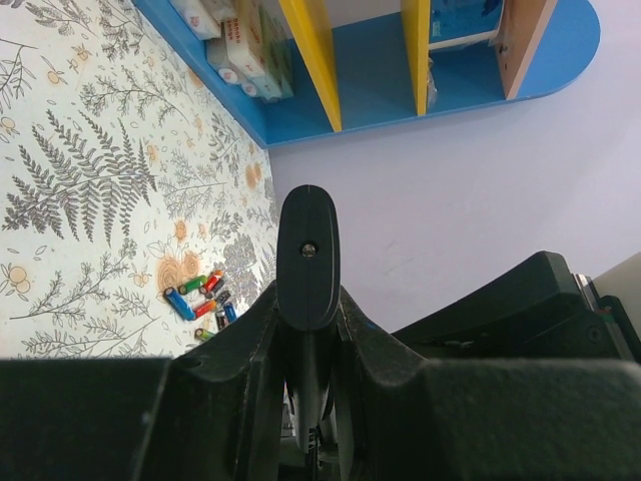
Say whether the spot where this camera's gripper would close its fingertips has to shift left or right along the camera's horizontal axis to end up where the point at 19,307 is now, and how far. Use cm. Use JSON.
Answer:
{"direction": "left", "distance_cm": 16.7}

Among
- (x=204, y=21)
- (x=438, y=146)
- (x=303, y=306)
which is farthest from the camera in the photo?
(x=438, y=146)

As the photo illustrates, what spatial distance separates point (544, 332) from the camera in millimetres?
169

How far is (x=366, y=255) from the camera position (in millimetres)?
753

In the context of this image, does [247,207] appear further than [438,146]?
No

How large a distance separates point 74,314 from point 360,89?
54.8 centimetres

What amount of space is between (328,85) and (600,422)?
22.60 inches

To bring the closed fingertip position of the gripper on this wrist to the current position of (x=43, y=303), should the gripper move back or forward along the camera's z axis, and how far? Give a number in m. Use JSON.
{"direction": "forward", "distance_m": 0.089}

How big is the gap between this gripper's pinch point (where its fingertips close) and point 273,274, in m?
0.520

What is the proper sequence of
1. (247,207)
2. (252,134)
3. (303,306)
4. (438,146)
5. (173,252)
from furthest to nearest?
(438,146), (252,134), (247,207), (173,252), (303,306)

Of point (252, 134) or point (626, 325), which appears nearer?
point (626, 325)

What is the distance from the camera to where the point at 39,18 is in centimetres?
26.2

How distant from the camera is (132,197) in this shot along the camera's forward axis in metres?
0.333

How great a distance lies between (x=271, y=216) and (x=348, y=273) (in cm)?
18.9

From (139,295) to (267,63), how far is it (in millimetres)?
373

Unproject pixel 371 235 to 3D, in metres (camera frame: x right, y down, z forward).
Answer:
(0.111, -0.016, 0.746)

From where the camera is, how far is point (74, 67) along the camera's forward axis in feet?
0.939

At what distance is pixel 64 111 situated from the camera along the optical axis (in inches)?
10.73

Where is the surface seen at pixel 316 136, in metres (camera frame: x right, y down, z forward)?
(0.007, -0.179, 0.655)

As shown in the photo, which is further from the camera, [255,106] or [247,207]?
[255,106]

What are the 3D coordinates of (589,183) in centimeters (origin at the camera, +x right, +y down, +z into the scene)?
(46.7, -10.2, 65.5)

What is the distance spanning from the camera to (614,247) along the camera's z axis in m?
0.661

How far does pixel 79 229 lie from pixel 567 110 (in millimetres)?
731

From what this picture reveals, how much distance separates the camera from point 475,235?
707mm

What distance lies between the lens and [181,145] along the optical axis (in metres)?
0.423

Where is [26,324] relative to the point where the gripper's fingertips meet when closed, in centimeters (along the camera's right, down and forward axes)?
(-16.5, 2.9, 7.7)

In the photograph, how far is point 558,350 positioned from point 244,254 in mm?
440
